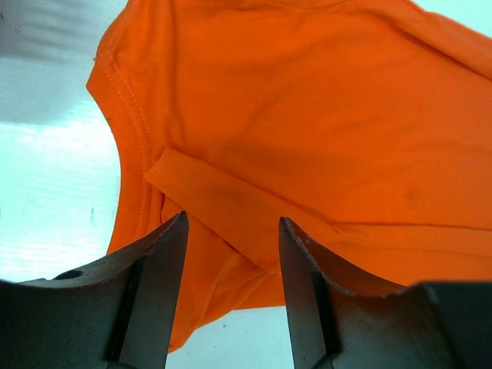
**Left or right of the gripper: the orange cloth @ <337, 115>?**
The answer is right.

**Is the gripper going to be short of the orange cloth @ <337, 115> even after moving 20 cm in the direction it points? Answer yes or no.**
no

